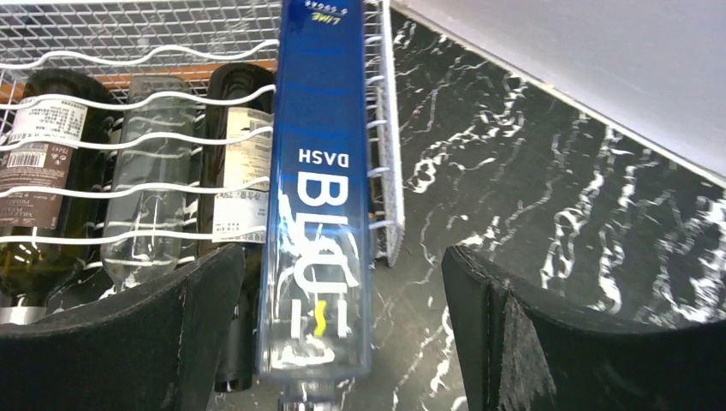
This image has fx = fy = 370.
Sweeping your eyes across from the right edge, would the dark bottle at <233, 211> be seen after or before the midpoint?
after
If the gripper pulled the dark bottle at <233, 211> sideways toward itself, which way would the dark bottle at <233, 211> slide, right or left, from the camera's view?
right
